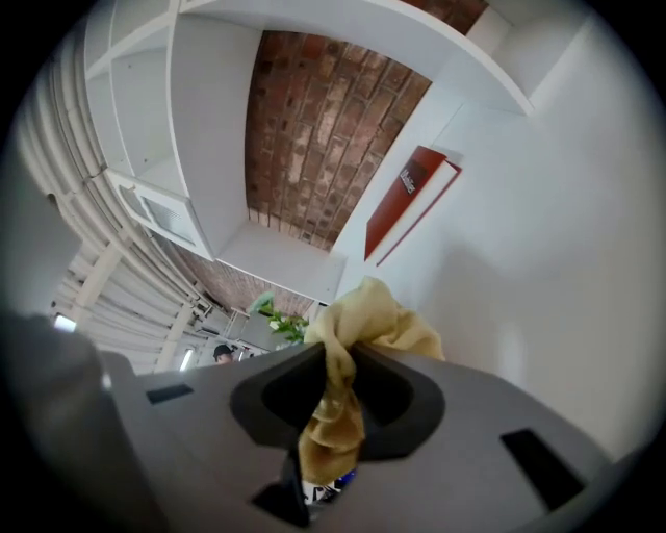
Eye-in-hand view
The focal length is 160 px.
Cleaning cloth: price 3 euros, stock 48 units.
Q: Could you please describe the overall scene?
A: The view is a wide-angle image from a gripper that is grasping a piece of yellow fabric. A red book rests on a white surface beside white shelving, with a brick wall behind it. Green foliage and a ceiling with exposed pipes are visible in the background.
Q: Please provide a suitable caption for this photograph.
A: A robotic gripper holds a yellow cloth near white shelving and a red book.
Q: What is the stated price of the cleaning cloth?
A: 3 euros
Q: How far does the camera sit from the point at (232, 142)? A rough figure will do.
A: 0.35 m.
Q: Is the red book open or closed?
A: It is closed.
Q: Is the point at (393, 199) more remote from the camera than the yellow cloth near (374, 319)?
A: Yep.
